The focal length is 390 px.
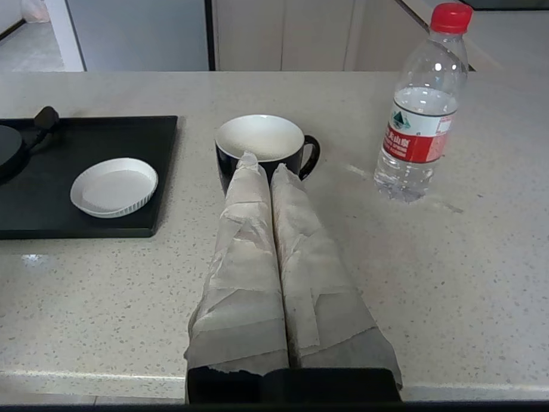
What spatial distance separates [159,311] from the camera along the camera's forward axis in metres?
0.343

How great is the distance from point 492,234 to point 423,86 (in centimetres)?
17.9

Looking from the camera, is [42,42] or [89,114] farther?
[42,42]

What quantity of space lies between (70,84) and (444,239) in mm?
629

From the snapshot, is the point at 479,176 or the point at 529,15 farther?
the point at 529,15

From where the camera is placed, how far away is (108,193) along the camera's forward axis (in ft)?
1.449

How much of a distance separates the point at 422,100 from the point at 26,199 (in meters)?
0.445

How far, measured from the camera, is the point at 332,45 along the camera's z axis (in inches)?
71.45

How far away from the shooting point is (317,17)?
173.4 cm

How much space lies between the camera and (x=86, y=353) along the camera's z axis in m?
0.310

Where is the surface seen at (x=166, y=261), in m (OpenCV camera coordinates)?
(-0.109, 0.056, 0.384)

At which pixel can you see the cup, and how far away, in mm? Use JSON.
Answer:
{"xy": [263, 142], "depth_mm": 422}

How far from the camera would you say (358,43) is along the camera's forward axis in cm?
180.7

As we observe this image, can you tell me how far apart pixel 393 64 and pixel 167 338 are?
1.259 m

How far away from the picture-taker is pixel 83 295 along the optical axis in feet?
1.144

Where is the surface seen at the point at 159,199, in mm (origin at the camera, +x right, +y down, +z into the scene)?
(-135, -7, 441)

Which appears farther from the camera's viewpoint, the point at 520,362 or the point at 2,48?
the point at 2,48

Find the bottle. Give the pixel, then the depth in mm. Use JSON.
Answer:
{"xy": [419, 110], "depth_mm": 386}

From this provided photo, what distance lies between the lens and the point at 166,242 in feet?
1.320
